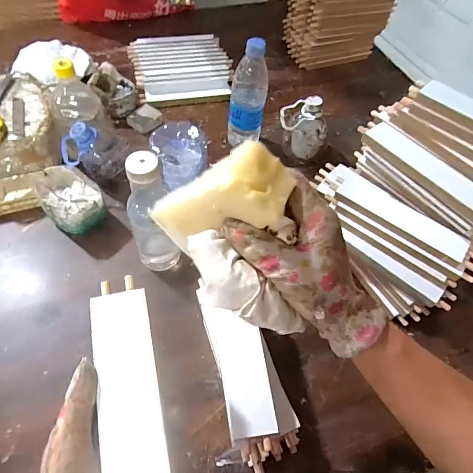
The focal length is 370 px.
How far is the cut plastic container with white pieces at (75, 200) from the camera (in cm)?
60.6
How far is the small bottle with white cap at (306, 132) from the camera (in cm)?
71.9
